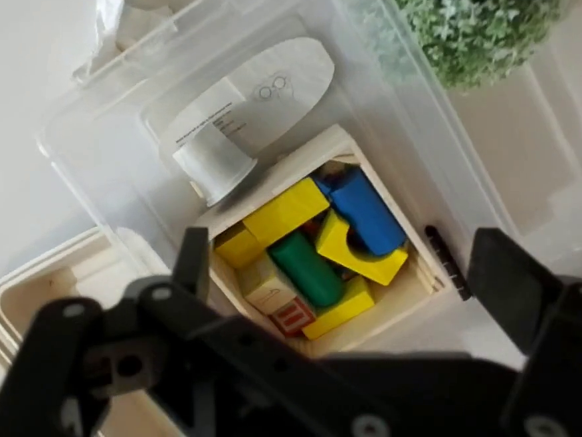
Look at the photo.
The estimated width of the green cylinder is 0.03 metres.
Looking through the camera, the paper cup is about 0.34 metres away.
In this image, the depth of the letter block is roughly 0.36 metres.
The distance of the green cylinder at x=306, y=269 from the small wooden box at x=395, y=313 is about 0.07 metres.
